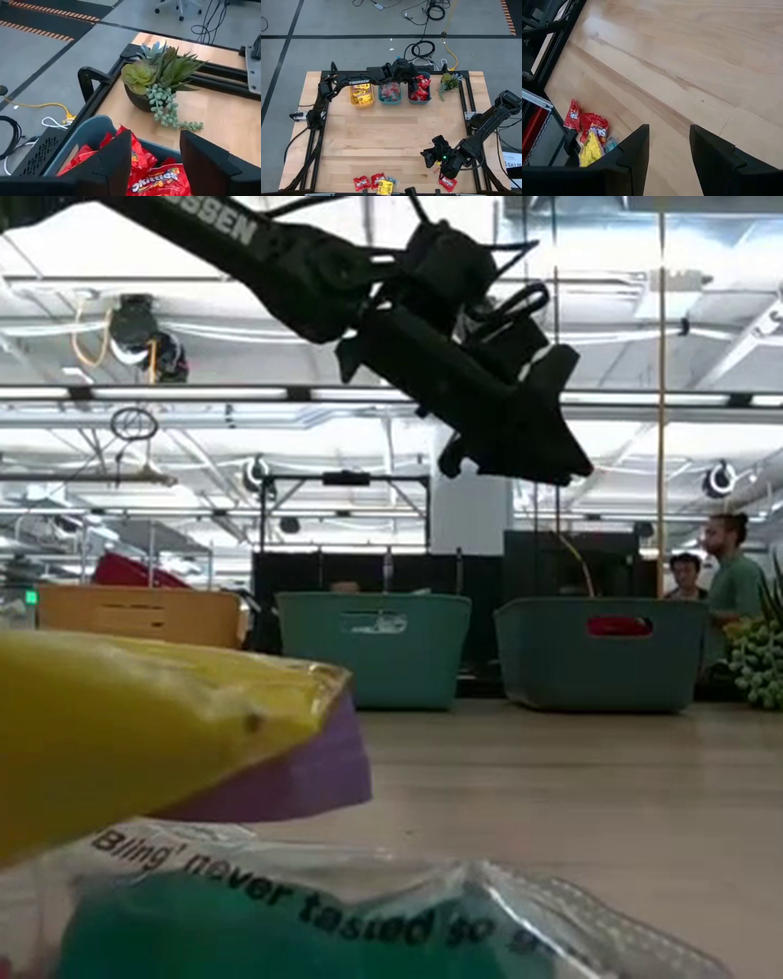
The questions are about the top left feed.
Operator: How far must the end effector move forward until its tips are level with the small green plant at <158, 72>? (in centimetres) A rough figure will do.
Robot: 21 centimetres along the approach axis.
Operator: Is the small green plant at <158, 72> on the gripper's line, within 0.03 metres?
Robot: yes
